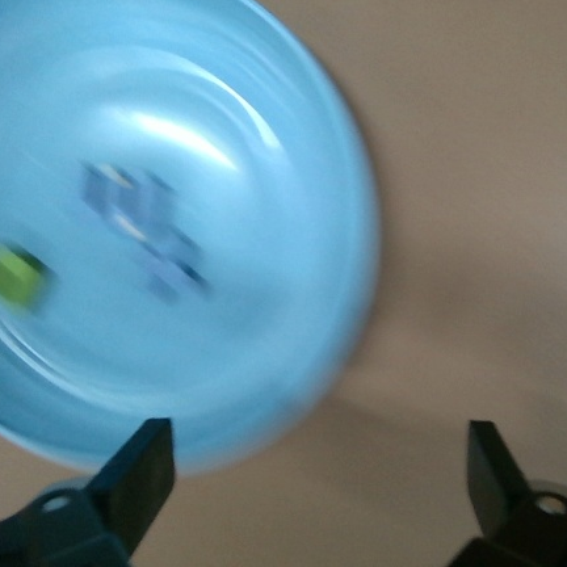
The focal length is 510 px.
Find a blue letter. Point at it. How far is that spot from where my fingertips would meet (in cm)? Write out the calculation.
Where the fingertips would meet: pixel (320, 449), depth: about 16.4 cm
Blue letter: pixel (145, 227), depth: about 21.1 cm
Ahead = object depth - fingertip depth = 21.1 - 16.4 = 4.7 cm
Right of the fingertips: about -7.6 cm
Down from the fingertips: about -7.5 cm
Distance = sqrt(ahead^2 + right^2 + down^2) = sqrt(4.7^2 + (-7.6)^2 + (-7.5)^2) = 11.7 cm
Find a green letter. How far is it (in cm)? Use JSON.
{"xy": [13, 272], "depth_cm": 21.5}
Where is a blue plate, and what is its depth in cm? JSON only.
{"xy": [257, 332], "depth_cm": 21.2}
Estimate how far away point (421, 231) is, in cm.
21.0
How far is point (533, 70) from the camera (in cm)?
20.0
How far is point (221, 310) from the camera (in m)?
0.214
